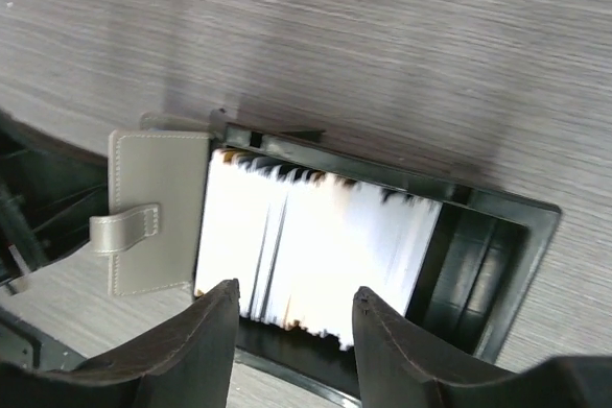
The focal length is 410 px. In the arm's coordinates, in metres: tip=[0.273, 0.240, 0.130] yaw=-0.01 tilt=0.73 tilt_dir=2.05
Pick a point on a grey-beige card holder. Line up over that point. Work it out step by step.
Grey-beige card holder: at (147, 236)
Going straight down, the gripper lands at: (341, 253)
Offset right in the picture ≈ -0.113 m
Offset up in the picture ≈ 0.000 m
Picture right, in the arm's axes = (cos(yaw), sin(yaw)) = (cos(-0.01), sin(-0.01)) = (1.000, -0.010)
Picture up, in the arm's axes = (-sin(yaw), cos(yaw)) = (0.010, 1.000)
Move = offset right × picture right + offset up × picture up = -0.113 × (1.000, -0.010) + 0.000 × (0.010, 1.000) = (-0.113, 0.001) m
Goal = tip + move = (0.273, 0.240) + (-0.113, 0.001) = (0.160, 0.241) m
Length of the move = √((-0.113)² + 0.001²) = 0.113 m
Lined up before the move (within 0.02 m)? 0.113 ≥ 0.02, so no
